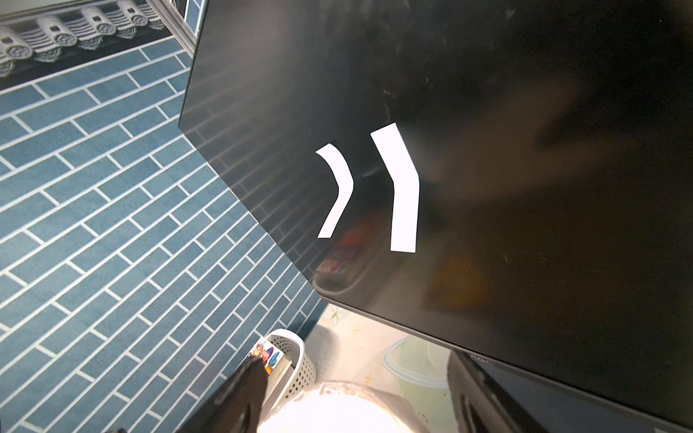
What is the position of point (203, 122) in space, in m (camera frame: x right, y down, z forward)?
(-0.170, -0.110, 0.283)

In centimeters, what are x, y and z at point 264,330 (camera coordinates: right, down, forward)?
(-25.9, 30.3, 74.0)

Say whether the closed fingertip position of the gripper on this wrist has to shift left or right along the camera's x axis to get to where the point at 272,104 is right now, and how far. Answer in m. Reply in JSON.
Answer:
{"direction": "left", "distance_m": 0.061}

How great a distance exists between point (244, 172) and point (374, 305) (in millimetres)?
241

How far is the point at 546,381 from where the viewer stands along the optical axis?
0.692 feet

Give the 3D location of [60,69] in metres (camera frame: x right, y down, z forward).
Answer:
(-0.607, -0.302, 0.511)

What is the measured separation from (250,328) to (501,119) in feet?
2.561

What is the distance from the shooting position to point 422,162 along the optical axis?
0.476ft

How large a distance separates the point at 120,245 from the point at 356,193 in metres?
0.634

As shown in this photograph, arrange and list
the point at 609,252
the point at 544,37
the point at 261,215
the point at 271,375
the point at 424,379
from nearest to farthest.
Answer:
the point at 544,37 < the point at 609,252 < the point at 261,215 < the point at 424,379 < the point at 271,375

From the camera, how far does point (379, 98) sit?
135 mm

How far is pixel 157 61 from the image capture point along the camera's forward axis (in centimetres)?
62.0

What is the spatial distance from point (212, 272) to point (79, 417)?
1.128 feet

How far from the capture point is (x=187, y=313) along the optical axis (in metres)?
0.622

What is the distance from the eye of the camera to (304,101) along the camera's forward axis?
17.0cm

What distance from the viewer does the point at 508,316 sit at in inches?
7.44

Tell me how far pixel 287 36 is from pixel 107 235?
647mm

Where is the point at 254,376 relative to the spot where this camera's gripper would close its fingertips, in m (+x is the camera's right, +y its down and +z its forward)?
(-0.035, 0.001, -0.007)

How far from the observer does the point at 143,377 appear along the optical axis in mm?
558

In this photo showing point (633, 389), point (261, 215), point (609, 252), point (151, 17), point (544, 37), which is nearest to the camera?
point (544, 37)

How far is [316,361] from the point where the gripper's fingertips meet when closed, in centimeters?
64.0

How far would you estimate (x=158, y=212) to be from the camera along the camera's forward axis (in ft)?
1.965

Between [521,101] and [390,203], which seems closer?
[521,101]

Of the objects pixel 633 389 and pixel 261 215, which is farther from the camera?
pixel 261 215

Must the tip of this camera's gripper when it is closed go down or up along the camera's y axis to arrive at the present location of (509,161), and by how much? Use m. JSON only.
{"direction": "up", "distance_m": 0.078}

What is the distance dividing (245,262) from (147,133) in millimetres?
389
